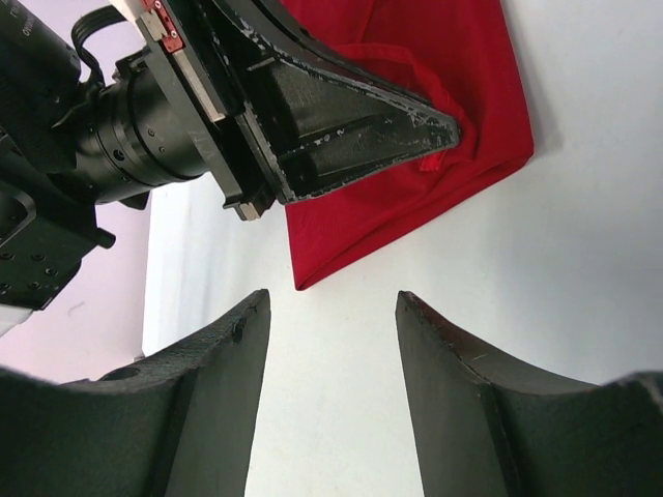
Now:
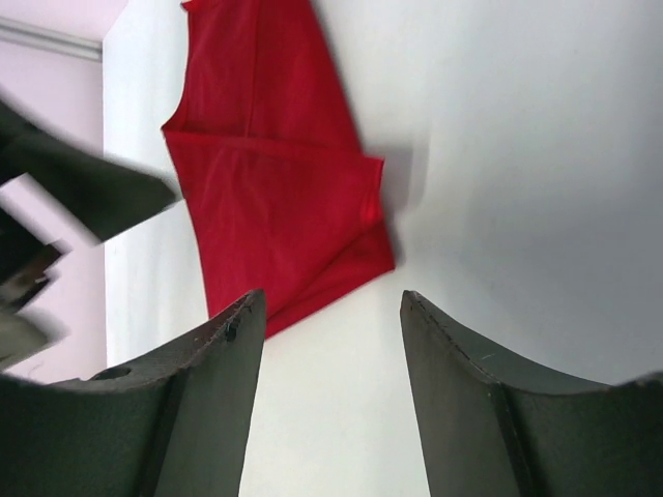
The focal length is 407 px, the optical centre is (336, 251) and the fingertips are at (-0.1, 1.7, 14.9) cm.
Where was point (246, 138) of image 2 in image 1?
[359, 43]
